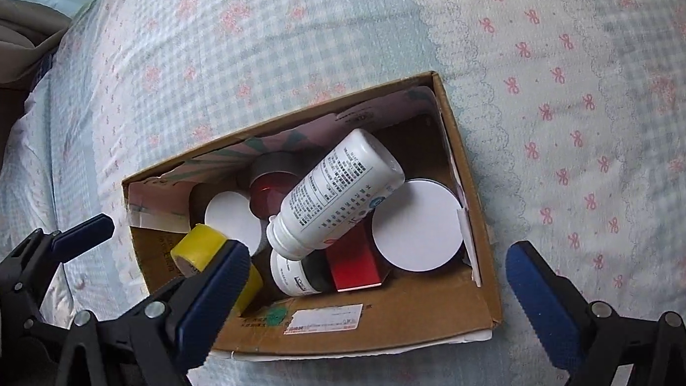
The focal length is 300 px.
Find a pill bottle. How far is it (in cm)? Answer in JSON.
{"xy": [337, 195], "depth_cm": 18.8}
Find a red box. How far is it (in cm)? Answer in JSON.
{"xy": [353, 260], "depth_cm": 23.7}
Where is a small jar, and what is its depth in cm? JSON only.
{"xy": [296, 274], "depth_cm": 23.5}
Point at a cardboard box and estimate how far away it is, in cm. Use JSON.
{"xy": [424, 320], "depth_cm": 18.6}
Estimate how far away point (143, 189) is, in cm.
24.7
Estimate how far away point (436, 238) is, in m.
0.21
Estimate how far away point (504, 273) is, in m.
0.24
